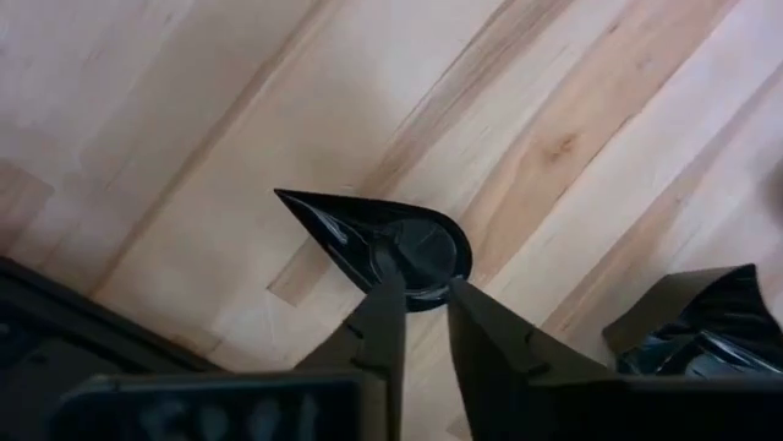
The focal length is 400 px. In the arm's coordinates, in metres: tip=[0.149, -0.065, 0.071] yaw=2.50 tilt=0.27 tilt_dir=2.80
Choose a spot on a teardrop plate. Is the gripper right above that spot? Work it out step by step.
Teardrop plate: at (366, 233)
Spot straight below the gripper: (380, 230)
Gap right in the picture ≈ -0.006 m
Gap up in the picture ≈ -0.001 m
Picture right, in the arm's axes = (cos(yaw), sin(yaw)) = (cos(2.50), sin(2.50)) = (-0.801, 0.598)
Picture up, in the arm's axes = (-sin(yaw), cos(yaw)) = (-0.598, -0.801)
Move = gap right × picture right + gap up × picture up = -0.006 × (-0.801, 0.598) + (-0.001) × (-0.598, -0.801) = (0.005, -0.003) m
Goal = tip + move = (0.149, -0.065) + (0.005, -0.003) = (0.154, -0.068) m
Distance to move = √(0.005² + (-0.003)²) = 0.006 m
Lined up (within 0.02 m)? 0.006 < 0.02, so yes
